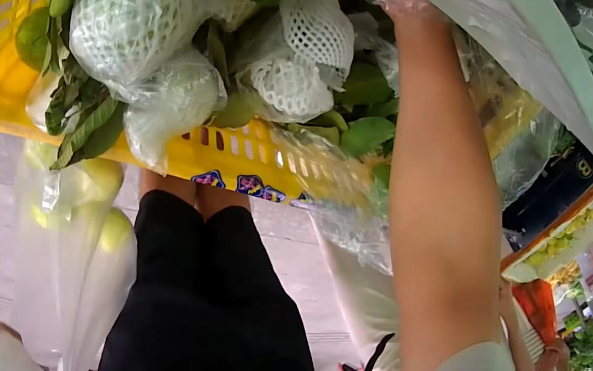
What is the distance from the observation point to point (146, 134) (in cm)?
28.2

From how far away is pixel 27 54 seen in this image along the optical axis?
24.8 cm

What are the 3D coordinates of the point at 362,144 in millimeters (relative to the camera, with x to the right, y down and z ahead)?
(92, -55, 462)

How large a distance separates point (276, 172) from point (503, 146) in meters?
0.31

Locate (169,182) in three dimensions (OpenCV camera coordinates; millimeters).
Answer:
(-227, -7, 584)

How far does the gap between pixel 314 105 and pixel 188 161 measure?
5.70 inches

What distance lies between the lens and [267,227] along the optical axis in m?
1.39

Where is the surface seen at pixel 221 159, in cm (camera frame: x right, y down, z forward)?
(-8.1, -2.9, 36.6)

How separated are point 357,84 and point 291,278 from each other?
1.36 m

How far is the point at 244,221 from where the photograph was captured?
0.66 meters

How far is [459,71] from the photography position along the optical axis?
0.31 m

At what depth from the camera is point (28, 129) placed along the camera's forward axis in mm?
245

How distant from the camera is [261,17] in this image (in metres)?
0.35

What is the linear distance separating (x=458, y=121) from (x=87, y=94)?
32.3cm

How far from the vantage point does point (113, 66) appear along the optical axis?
0.21m

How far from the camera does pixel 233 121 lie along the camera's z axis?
36.8 centimetres
